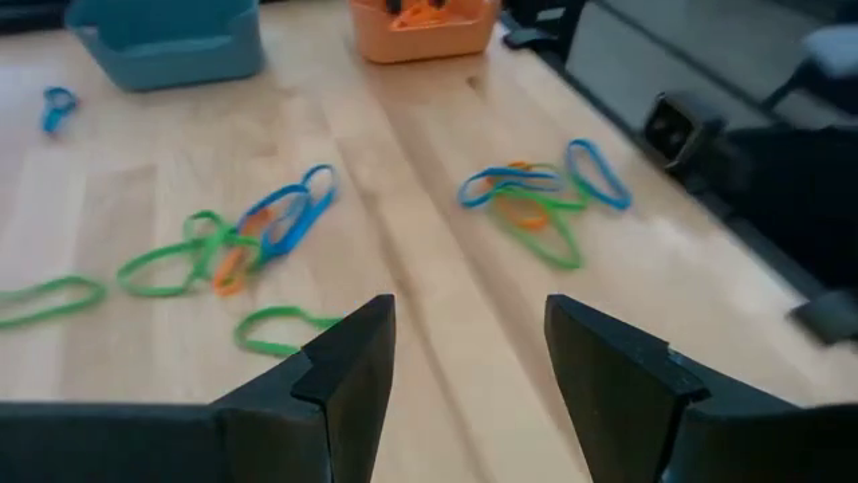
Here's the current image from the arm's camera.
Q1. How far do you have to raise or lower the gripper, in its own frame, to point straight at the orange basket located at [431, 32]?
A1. Up 0.106 m.

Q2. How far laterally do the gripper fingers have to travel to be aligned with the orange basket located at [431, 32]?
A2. Left 0.013 m.

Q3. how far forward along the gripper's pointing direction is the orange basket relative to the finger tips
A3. 0.369 m.

